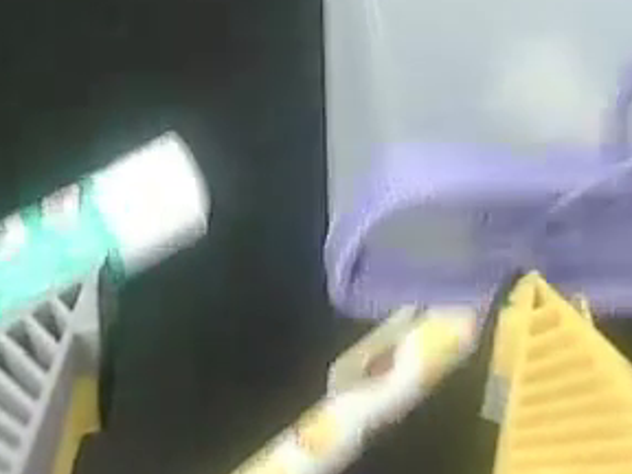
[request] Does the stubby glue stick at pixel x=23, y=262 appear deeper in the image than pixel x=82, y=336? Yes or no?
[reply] Yes.
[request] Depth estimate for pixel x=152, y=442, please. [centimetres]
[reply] 22.0 centimetres.
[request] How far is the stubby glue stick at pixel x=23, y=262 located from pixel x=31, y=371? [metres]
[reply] 0.127 metres.
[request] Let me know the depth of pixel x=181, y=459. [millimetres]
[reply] 218 millimetres.
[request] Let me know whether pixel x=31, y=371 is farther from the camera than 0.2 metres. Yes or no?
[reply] No.
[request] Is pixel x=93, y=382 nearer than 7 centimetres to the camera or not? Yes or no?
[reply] No.
